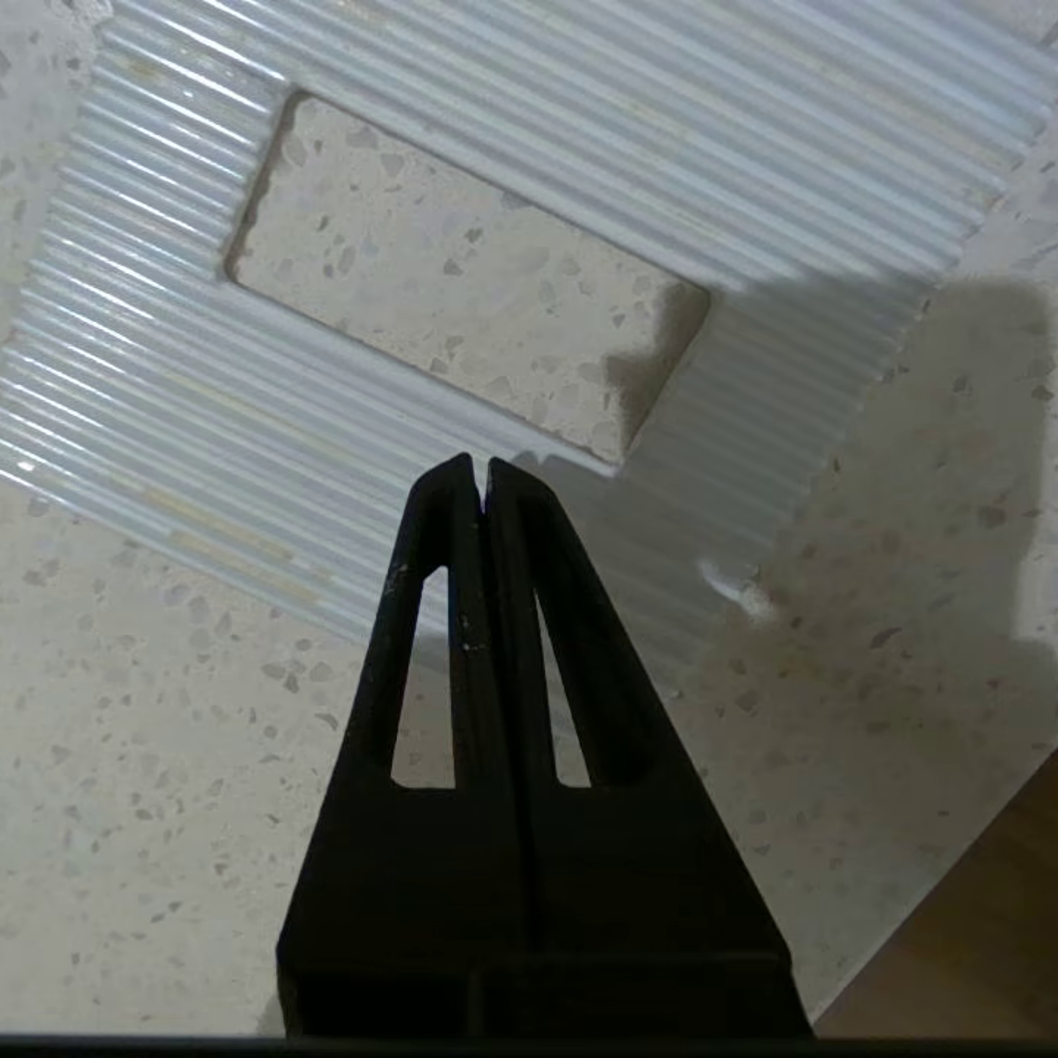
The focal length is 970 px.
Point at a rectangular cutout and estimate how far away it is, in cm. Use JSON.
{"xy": [419, 259], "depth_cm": 14.8}
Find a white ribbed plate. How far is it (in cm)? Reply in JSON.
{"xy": [779, 141], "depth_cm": 14.0}
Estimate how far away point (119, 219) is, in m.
0.150
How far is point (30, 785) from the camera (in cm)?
18.4
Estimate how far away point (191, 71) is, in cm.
14.2
